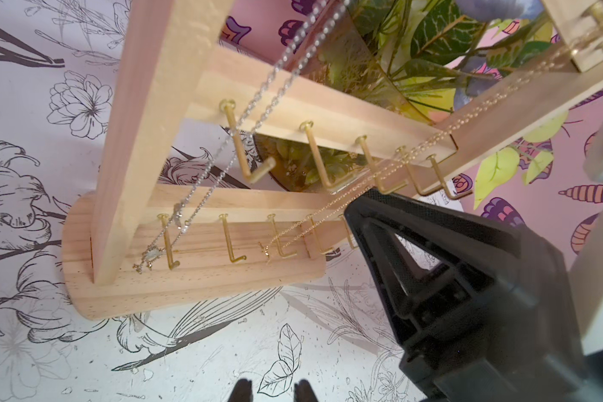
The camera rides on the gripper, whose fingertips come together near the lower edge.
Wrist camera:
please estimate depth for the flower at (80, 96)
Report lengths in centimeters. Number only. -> 25.3
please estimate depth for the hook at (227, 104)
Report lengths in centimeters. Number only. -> 10.3
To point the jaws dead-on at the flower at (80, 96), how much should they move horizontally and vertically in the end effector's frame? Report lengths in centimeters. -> 17.2 left, 7.4 up
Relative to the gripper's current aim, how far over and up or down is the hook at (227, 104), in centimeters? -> 1.7 left, 8.0 up
